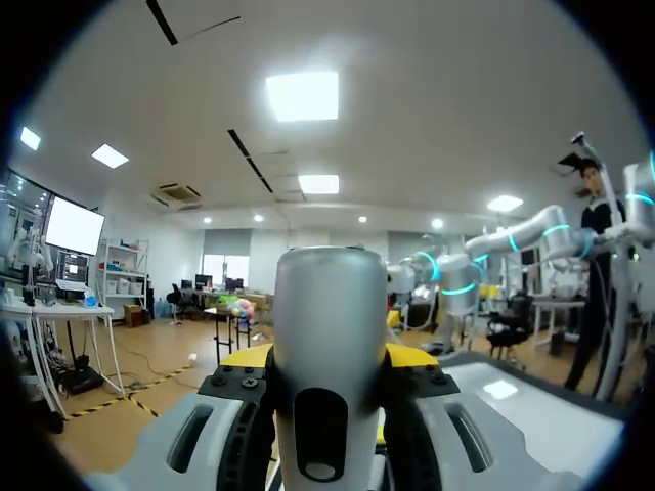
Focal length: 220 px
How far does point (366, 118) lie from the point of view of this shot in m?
Around 1.9 m.
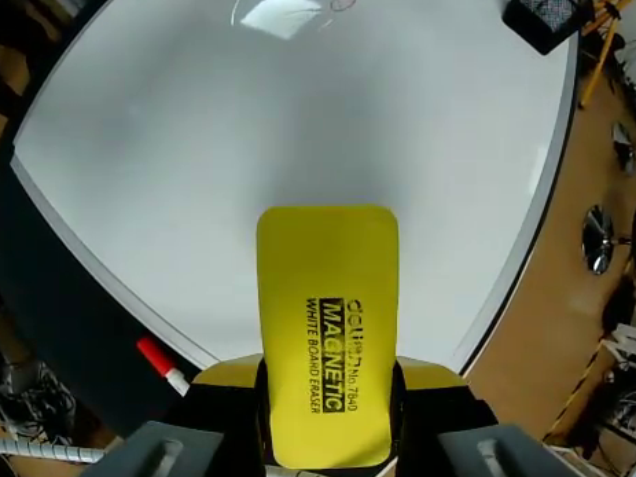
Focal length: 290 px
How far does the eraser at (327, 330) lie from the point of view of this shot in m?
Around 0.1 m.
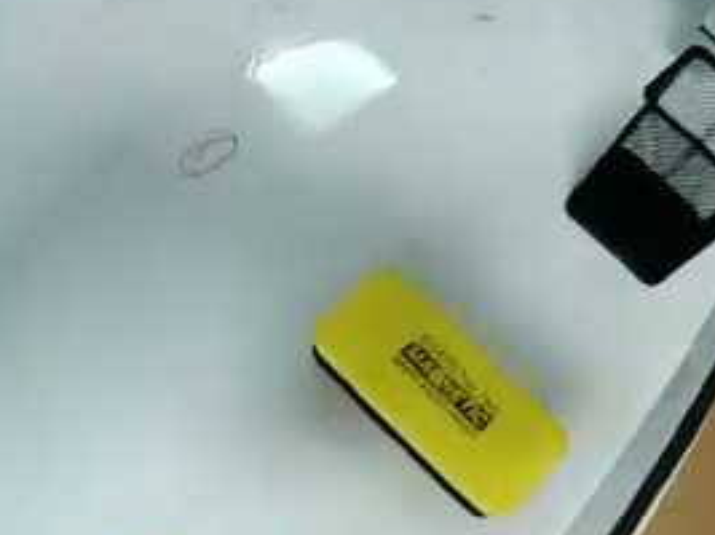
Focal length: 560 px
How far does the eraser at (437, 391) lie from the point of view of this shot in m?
Around 0.2 m.
